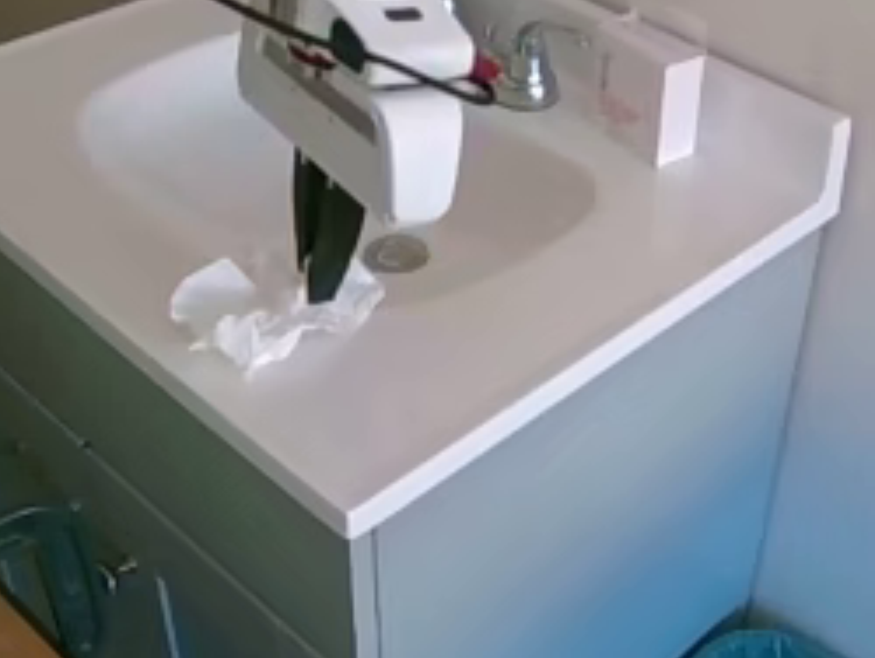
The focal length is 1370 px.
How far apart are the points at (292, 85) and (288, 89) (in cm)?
0.5
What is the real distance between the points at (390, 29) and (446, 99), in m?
0.05
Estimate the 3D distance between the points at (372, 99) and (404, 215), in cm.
6.5
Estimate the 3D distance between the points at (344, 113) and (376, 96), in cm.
5.5
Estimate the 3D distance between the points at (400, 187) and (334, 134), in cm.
7.0
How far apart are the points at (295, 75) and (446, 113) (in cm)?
12.3
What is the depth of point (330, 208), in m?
0.80
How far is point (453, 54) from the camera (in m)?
0.72
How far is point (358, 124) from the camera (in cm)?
74.9
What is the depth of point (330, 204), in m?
0.80
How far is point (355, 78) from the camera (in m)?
0.72
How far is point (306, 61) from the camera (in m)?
0.76
